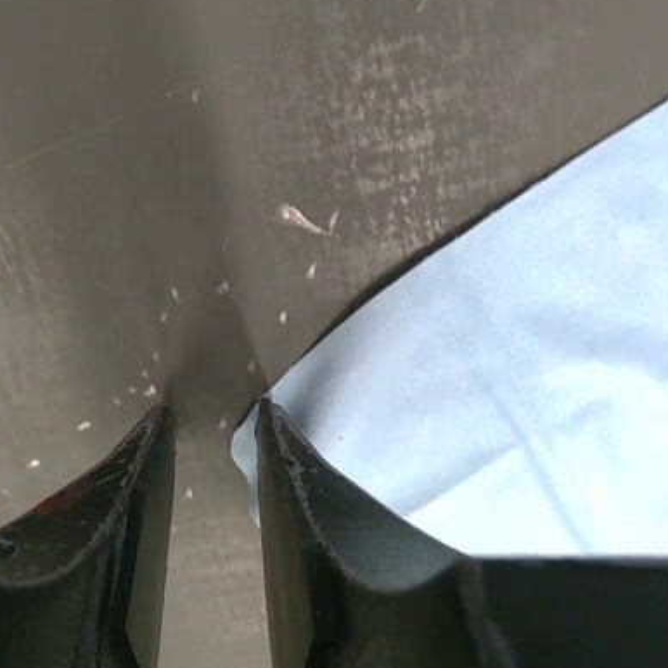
1. Is the light blue cloth located at (566, 388) positioned to the left or right of the gripper in this frame? Reply in plain English.
To grasp the light blue cloth located at (566, 388), the jaws have to slide right.
